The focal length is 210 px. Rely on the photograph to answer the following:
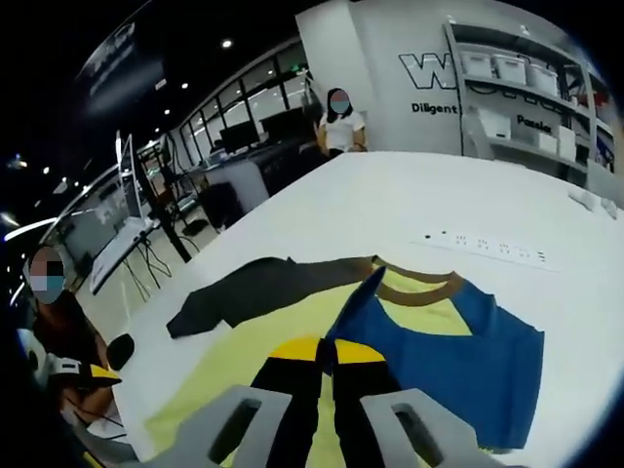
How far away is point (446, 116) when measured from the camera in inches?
64.16

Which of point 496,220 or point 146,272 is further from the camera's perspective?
point 146,272

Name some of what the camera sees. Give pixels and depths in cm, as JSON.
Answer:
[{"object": "white power strip", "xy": [491, 246], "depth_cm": 25.5}, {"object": "grey sleeve", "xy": [253, 288], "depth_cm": 30.3}, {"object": "brown collar", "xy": [419, 283], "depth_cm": 24.0}]

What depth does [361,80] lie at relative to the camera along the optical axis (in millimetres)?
1654

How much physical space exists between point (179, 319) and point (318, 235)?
302 millimetres

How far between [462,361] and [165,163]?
2.995 m

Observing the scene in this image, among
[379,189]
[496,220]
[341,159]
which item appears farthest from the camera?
[341,159]

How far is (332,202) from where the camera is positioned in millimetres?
499

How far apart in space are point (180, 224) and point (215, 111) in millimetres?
2923

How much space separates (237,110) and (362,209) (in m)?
4.557

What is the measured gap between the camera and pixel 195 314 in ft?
0.915

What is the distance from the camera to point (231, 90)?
10.361 ft

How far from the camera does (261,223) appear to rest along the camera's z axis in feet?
1.618

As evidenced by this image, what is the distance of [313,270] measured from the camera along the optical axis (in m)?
0.311

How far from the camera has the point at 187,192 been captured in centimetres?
379.4

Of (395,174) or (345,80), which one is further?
(345,80)

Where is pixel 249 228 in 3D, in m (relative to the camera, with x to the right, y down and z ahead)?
(-0.185, -0.040, 0.491)

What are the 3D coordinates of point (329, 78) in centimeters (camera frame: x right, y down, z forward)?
(6.5, -187.7, 176.5)
